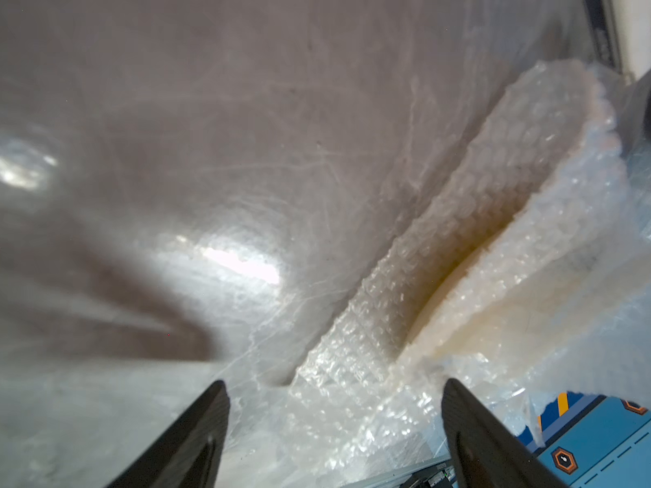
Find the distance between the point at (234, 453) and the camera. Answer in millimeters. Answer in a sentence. The camera depth at the point at (234, 453) is 146 millimeters.
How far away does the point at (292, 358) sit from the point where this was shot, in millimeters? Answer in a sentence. By my estimate, the point at (292, 358) is 121 millimeters from the camera.
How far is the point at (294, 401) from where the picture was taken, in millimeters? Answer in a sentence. The point at (294, 401) sits 141 millimeters from the camera.
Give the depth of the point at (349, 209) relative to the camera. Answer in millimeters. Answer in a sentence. The distance between the lens and the point at (349, 209) is 89 millimeters.
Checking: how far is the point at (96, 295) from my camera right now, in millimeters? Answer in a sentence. The distance from the camera to the point at (96, 295) is 71 millimeters.
